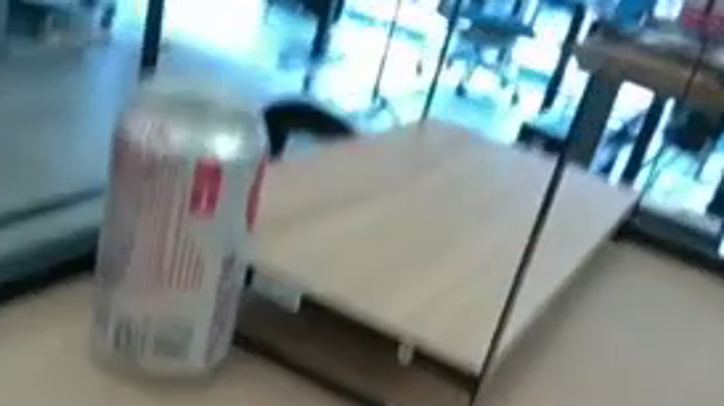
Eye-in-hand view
open gripper how much for the silver-and-red can at pixel column 189, row 147? 6.1 cm wide.
What's the end-to-end length of the silver-and-red can at pixel column 189, row 147? It measures roughly 12.6 cm.
